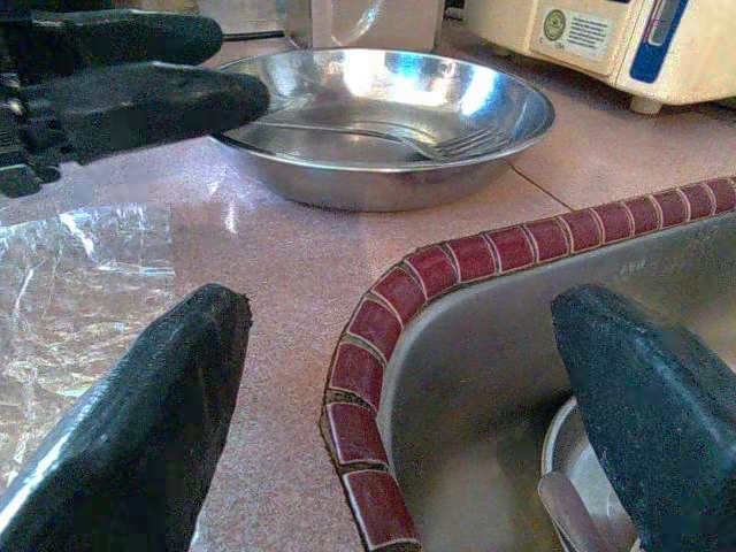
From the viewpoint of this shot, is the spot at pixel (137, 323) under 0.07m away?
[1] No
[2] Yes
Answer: 1
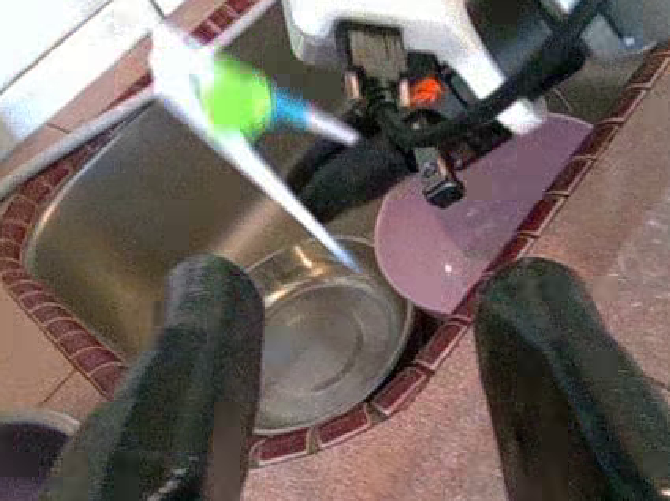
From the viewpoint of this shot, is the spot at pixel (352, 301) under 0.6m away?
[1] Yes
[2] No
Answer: 1
